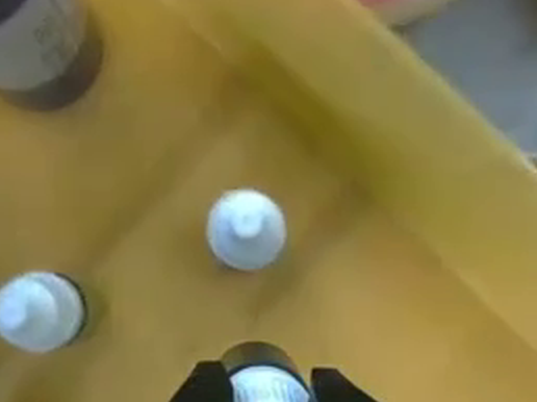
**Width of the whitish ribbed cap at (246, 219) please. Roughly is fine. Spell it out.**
seventeen millimetres

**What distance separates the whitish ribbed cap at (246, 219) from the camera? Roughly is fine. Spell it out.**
one hundred thirty-six millimetres

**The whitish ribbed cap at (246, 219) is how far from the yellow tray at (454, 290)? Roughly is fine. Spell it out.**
seventy-seven millimetres

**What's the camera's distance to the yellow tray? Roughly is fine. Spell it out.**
one hundred eighty-four millimetres

